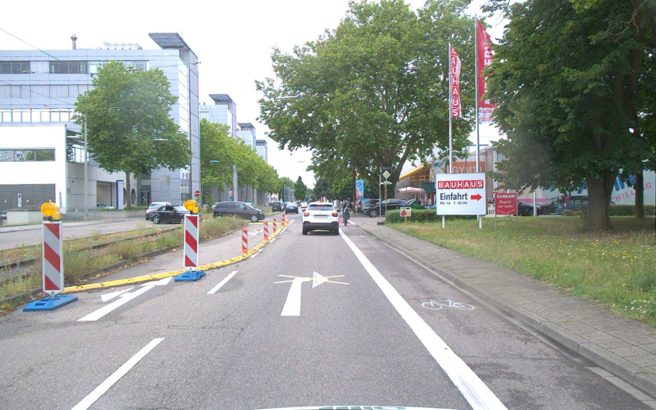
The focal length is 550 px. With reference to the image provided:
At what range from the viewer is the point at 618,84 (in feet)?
70.1

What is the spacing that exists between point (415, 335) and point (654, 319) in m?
2.74

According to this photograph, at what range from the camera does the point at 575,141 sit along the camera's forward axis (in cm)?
2184

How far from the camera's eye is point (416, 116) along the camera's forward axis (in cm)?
5072

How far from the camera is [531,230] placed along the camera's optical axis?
2461 cm

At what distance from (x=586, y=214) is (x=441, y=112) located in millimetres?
29916

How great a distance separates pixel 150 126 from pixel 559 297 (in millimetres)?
63891

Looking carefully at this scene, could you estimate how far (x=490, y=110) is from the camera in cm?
3361

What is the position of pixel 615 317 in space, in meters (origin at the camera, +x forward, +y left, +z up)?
(6.73, -3.44, -1.34)

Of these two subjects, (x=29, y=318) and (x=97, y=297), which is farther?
(x=97, y=297)

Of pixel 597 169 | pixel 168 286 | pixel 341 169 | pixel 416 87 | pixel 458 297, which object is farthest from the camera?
pixel 341 169

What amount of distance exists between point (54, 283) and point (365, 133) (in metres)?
39.8

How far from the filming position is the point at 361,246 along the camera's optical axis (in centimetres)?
1949

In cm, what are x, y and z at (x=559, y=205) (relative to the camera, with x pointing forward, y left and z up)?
(4466, -1832, -27)

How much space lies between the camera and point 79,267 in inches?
424

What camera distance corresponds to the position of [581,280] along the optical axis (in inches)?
343

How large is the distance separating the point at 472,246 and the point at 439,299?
6.63 metres

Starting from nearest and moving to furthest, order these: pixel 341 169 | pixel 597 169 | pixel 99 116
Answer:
pixel 597 169
pixel 341 169
pixel 99 116

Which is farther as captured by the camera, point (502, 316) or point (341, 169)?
point (341, 169)

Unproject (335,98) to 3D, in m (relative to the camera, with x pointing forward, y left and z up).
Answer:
(48.84, -0.15, 8.68)

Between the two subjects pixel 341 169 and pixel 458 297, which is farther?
pixel 341 169

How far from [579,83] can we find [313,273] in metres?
12.9

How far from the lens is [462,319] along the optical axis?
7.34 m
